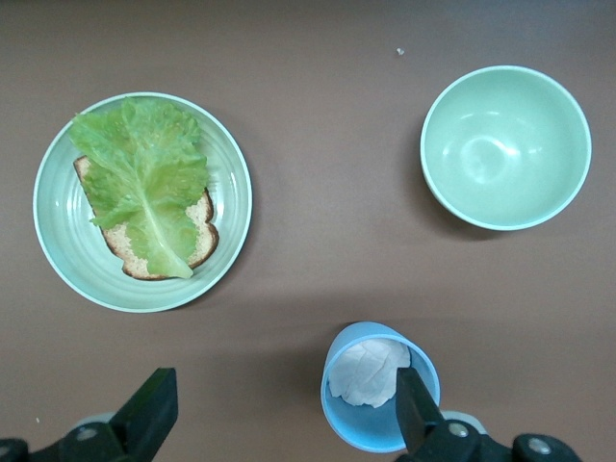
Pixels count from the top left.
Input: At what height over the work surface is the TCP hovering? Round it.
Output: 7 inches
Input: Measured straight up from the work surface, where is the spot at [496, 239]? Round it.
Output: 0 inches
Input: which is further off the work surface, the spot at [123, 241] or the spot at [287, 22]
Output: the spot at [123, 241]
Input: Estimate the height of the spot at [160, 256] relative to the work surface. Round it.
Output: 2 inches
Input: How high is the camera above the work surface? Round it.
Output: 14 inches
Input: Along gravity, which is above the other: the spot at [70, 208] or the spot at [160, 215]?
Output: the spot at [160, 215]
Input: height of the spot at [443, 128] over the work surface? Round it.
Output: 1 inch
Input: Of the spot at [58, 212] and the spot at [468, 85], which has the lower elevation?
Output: the spot at [58, 212]
